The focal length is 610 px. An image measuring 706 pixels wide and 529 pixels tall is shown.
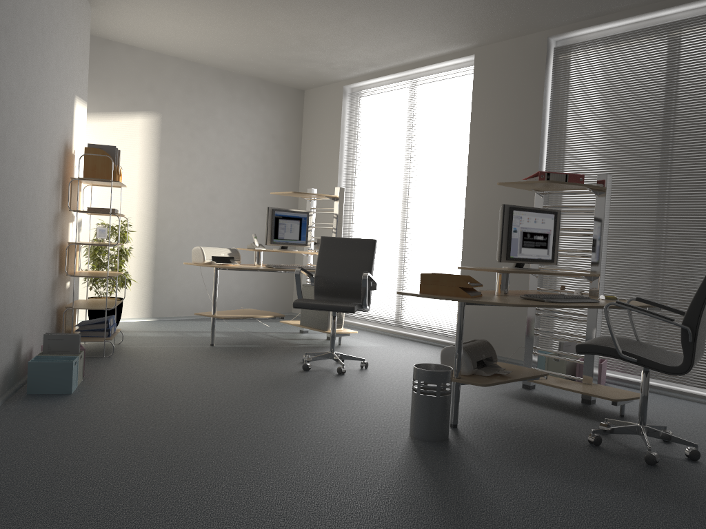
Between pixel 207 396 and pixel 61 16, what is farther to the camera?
pixel 61 16

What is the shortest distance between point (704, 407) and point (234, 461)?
132 inches

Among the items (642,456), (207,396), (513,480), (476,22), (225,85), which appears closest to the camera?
(513,480)

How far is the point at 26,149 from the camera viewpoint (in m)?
3.70

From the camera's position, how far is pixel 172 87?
6.91m

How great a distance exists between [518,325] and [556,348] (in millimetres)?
389

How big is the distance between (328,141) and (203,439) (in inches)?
209

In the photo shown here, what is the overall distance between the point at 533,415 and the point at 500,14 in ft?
10.9

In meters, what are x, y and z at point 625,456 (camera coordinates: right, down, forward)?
(1.38, 0.97, 3.10)

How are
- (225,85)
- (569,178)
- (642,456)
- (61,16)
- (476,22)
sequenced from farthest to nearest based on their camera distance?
(225,85) → (476,22) → (61,16) → (569,178) → (642,456)

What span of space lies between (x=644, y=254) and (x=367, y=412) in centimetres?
268

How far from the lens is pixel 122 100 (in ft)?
21.5

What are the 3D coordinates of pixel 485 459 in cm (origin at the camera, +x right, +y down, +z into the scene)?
(64, 94, 294)

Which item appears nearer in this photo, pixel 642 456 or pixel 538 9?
pixel 642 456

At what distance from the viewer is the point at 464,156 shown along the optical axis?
20.3 feet

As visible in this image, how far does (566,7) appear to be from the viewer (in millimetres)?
4897

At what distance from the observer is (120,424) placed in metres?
3.14

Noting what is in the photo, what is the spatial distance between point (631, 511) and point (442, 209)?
14.4ft

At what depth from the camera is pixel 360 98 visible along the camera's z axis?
741cm

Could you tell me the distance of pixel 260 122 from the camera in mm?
7696

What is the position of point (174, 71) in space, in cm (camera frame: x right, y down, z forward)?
(-202, -218, 691)

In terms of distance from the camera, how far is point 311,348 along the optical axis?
571cm

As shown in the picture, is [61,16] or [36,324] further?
[61,16]
